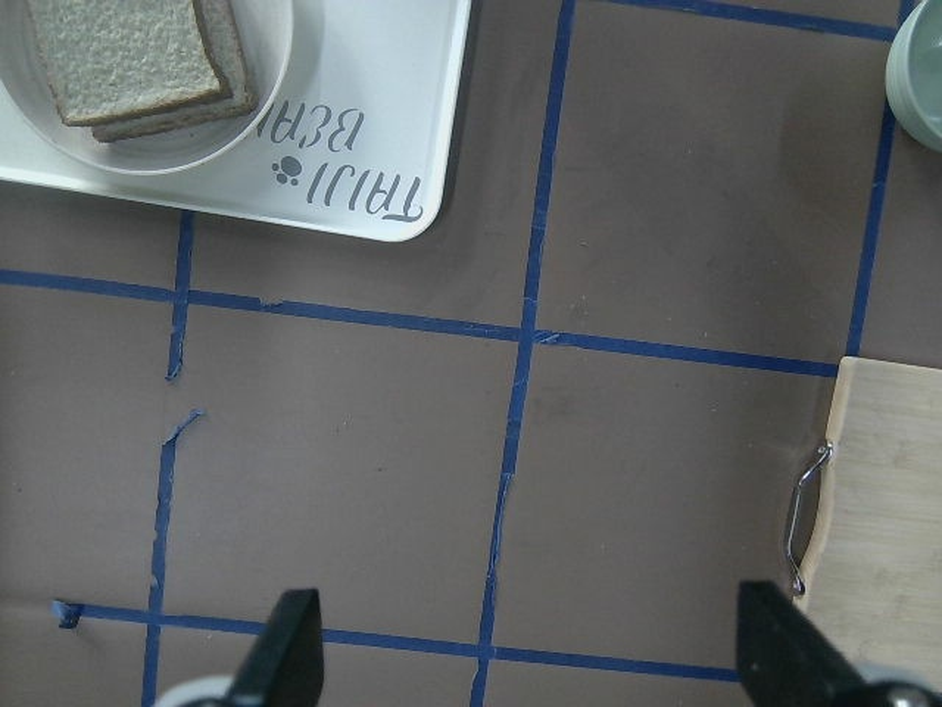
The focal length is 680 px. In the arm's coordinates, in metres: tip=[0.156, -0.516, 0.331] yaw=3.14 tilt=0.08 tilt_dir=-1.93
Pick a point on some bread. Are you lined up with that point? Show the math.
Bread: at (117, 52)
Spot straight below the gripper: (479, 418)
Error right in the image ≈ -0.218 m
Error up in the image ≈ 0.241 m
Image right, in the arm's axes = (cos(yaw), sin(yaw)) = (cos(3.14), sin(3.14)) = (-1.000, 0.002)
Image up, in the arm's axes = (-sin(yaw), cos(yaw)) = (-0.002, -1.000)
Move = error right * image right + error up * image up = -0.218 * (-1.000, 0.002) + 0.241 * (-0.002, -1.000) = (0.218, -0.241) m
Target = tip + move = (0.156, -0.516) + (0.218, -0.241) = (0.374, -0.757) m
Distance to move = sqrt(0.218^2 + (-0.241)^2) = 0.325 m
Lined up (within 0.02 m)? 0.325 >= 0.02, so no
